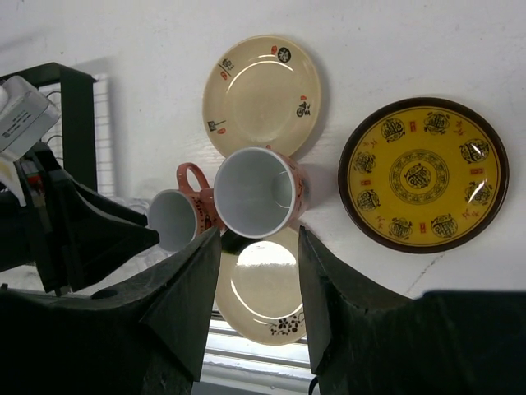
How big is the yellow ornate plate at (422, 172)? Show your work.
Physical span ≈ 15.2 cm
Edge pixels: (423, 98), (423, 253)
Apparent span = 253 − 98 = 155 px
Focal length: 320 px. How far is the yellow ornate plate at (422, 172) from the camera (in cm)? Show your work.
Depth = focal length × physical span ÷ apparent span = 320 × 15.2 ÷ 155 = 31.4 cm
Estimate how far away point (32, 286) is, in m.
0.589
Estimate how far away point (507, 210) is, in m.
0.300
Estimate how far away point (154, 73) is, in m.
0.456
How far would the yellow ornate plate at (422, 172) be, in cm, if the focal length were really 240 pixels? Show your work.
Depth = focal length × physical span ÷ apparent span = 240 × 15.2 ÷ 155 = 23.5 cm
